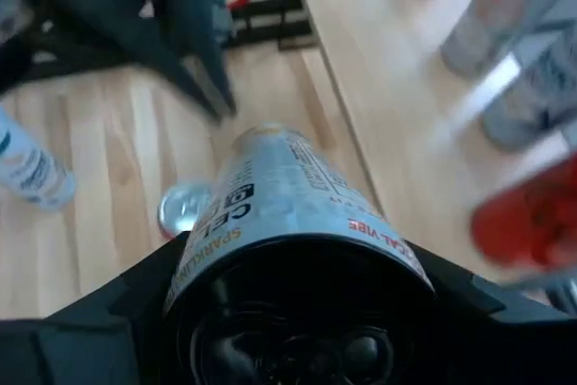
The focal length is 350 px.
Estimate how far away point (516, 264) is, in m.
0.254
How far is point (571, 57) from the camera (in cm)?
23.4
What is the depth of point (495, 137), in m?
0.313
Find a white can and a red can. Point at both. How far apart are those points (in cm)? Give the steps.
White can: pixel (557, 90), depth ≈ 24.9 cm
Red can: pixel (537, 224), depth ≈ 21.7 cm
Gap across the image ≈ 10.2 cm
Depth gap = 24.9 - 21.7 = 3.2 cm
Distance = √(gap across the image² + depth gap²) = √(10.2² + 3.2²) = 10.7 cm
